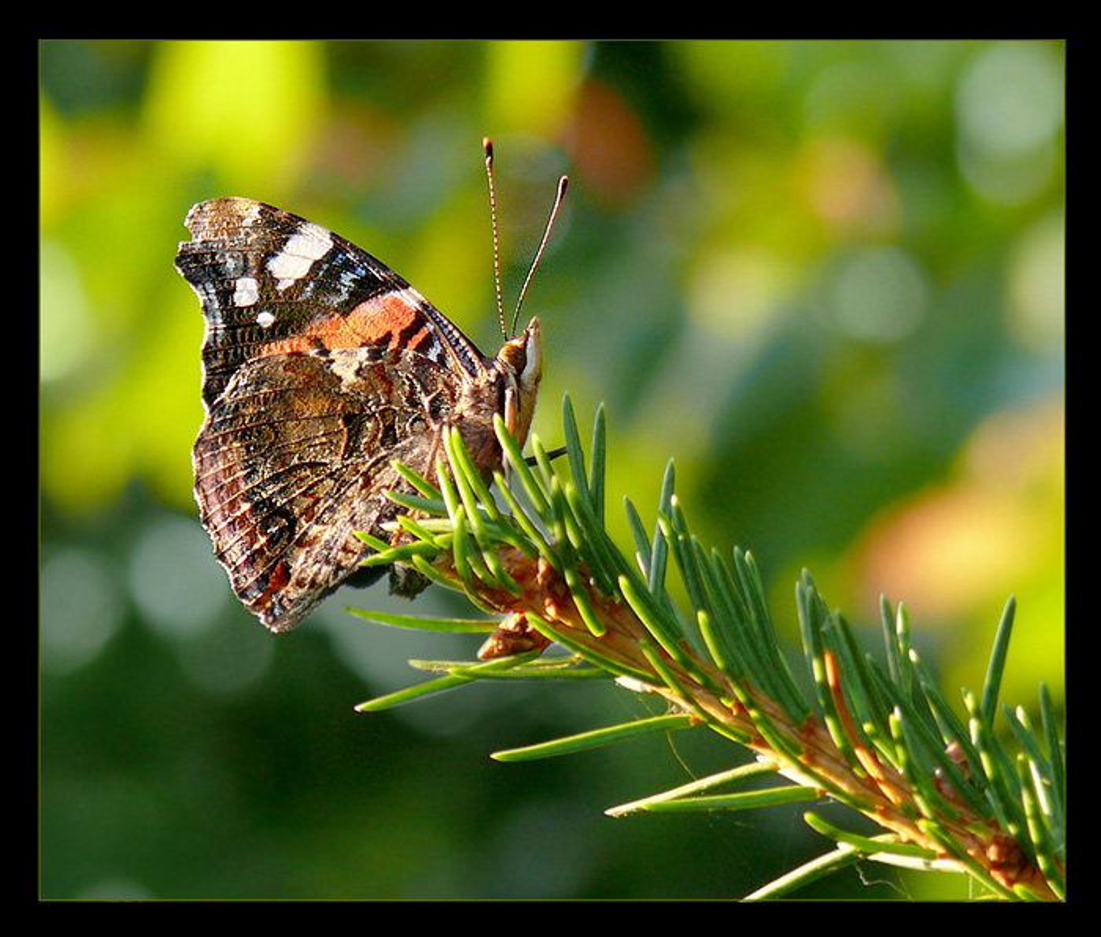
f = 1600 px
1. How far from the camera would you say the red admiral butterfly at pixel x=327, y=396 is? Answer in mm. Answer in a sentence.
The red admiral butterfly at pixel x=327, y=396 appears at a camera distance of 120mm.
